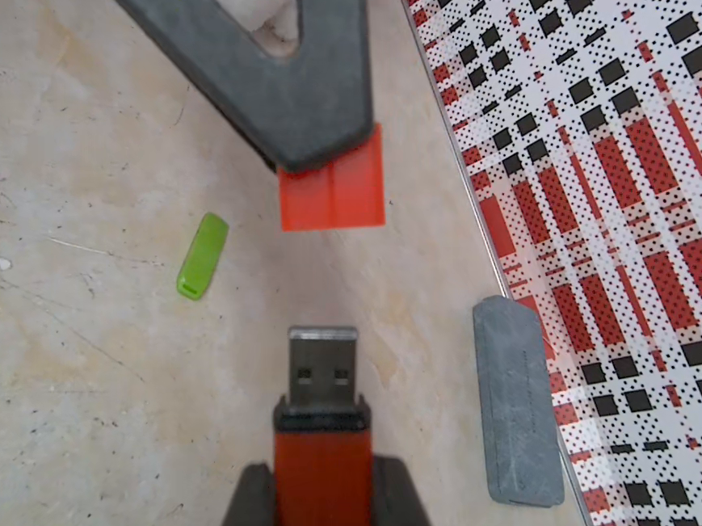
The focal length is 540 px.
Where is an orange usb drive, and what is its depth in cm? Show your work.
Location: (321, 413)
Edges: (276, 487), (371, 487)
Apparent size = 371 - 276 = 95 px
Physical size ≈ 1.6 cm
Distance from the camera = focal length * physical size / apparent size = 540 * 1.6 / 95 = 9.1 cm
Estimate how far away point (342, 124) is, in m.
0.08
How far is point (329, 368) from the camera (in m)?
0.09
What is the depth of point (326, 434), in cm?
9.0
